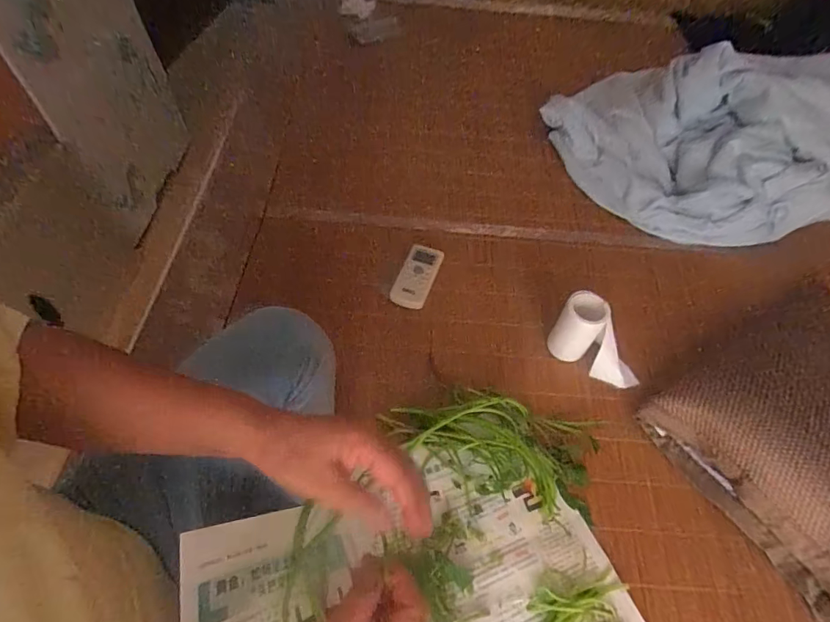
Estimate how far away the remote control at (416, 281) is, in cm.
74.6
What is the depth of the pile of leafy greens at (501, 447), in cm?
57.8
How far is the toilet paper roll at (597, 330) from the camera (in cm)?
64.2
